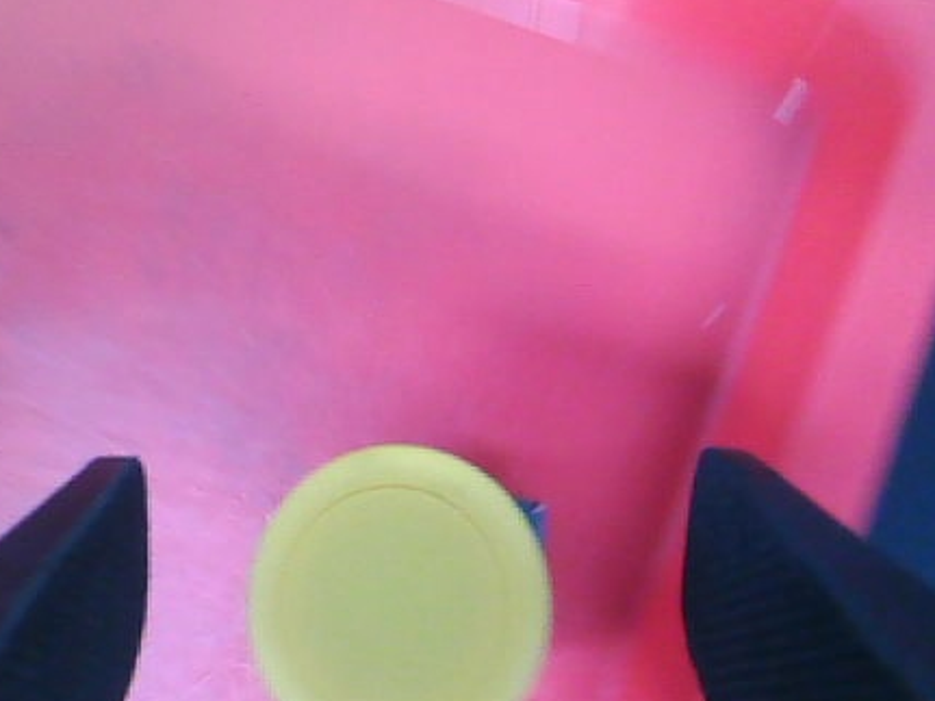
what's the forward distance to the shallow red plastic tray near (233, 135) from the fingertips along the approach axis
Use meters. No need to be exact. The shallow red plastic tray near (233, 135) is 0.14 m ahead.
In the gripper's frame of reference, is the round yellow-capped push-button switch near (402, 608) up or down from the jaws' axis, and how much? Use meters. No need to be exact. The up/down offset of the round yellow-capped push-button switch near (402, 608) from the tool axis, in the tool frame, is 0.02 m down.
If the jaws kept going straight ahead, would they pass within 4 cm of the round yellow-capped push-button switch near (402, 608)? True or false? true
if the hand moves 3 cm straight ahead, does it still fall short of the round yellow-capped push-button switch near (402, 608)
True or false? false
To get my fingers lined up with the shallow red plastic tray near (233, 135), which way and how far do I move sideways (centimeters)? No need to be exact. 4 cm to the left, more or less.
